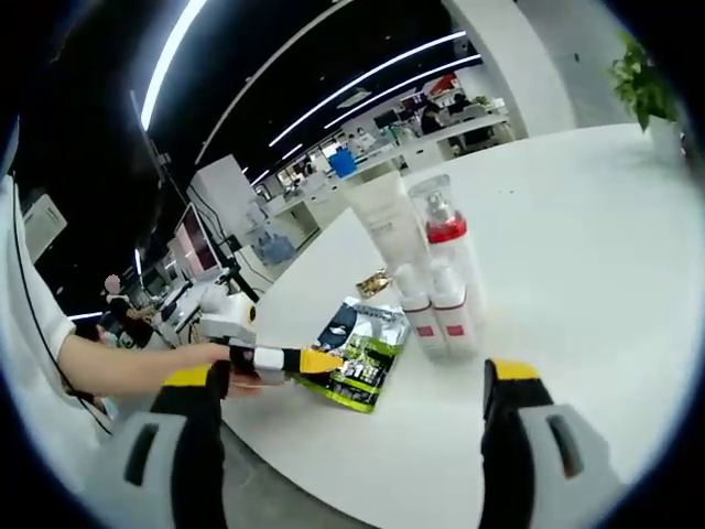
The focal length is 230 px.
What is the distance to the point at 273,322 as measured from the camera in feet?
1.64

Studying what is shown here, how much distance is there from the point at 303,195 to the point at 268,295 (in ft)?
9.17

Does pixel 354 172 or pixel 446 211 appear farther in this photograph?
pixel 354 172

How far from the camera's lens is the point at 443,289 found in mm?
169

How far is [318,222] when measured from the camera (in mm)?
3190

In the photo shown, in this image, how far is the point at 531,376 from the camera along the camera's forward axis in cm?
6.4

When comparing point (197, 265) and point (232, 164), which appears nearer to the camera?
point (197, 265)

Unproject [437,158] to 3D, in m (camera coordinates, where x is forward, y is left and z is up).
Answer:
(2.048, -0.882, 1.062)

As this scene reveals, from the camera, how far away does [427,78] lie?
12.371ft

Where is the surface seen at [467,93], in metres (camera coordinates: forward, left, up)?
(3.588, -2.591, 3.767)

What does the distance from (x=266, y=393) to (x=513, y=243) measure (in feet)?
1.49

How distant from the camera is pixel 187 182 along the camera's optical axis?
394.5 cm

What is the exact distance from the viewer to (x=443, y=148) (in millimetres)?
2129

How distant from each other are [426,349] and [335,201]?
9.296ft

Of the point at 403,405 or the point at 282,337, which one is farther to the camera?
the point at 282,337

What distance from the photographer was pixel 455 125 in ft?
8.46

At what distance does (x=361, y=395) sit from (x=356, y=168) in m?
3.01

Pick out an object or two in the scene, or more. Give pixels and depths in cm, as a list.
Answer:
- red collar (441,237): 18.5 cm
- sachet (358,359): 25.6 cm
- white tube (383,220): 21.2 cm
